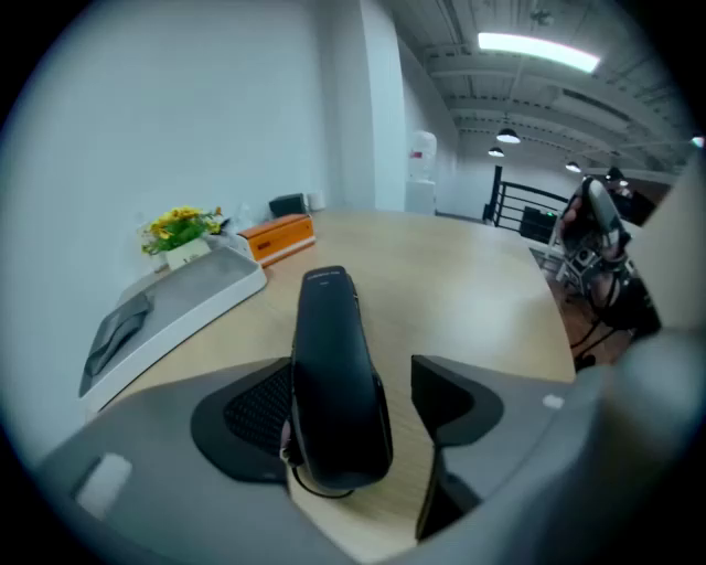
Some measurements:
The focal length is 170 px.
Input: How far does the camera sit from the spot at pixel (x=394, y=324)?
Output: 20.1 centimeters.
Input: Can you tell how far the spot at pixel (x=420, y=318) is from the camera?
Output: 20.6 centimeters.
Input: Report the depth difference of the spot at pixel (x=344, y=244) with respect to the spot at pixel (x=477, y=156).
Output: -295.3 centimeters.
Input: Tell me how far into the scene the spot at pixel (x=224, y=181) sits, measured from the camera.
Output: 53.0 centimeters.
